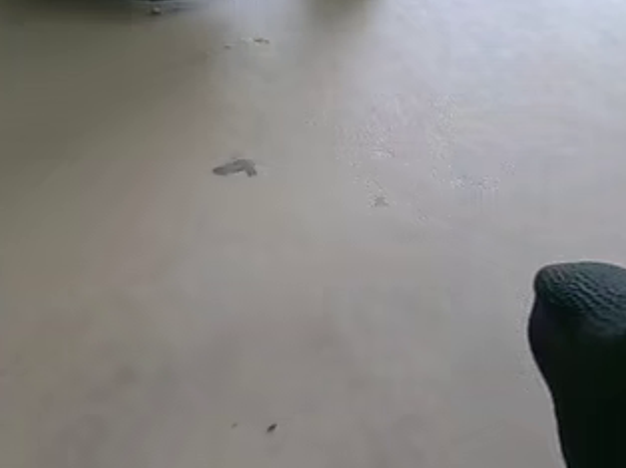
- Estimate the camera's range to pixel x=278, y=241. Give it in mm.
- 154 millimetres
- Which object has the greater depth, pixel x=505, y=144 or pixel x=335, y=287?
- Pixel x=505, y=144
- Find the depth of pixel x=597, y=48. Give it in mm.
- 202 millimetres
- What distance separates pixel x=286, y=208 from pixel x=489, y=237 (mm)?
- 40 millimetres
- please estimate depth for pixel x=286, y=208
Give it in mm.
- 160 millimetres
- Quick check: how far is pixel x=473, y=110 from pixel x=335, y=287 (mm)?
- 60 millimetres
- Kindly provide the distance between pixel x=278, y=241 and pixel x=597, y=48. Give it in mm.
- 99 millimetres
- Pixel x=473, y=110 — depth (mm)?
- 184 millimetres
